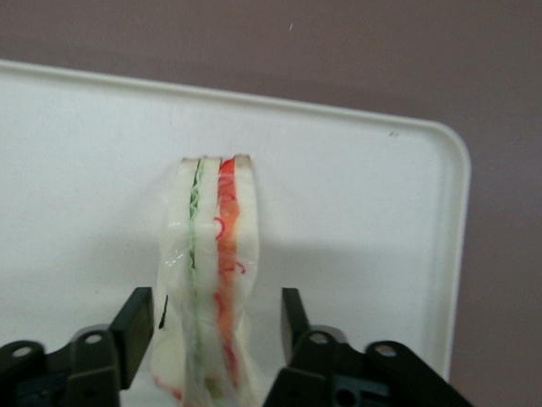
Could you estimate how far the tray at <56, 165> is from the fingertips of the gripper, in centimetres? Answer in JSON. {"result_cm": 14.2}
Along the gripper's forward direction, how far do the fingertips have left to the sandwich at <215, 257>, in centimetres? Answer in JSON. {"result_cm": 1.8}
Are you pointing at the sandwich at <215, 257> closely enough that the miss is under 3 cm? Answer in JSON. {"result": true}
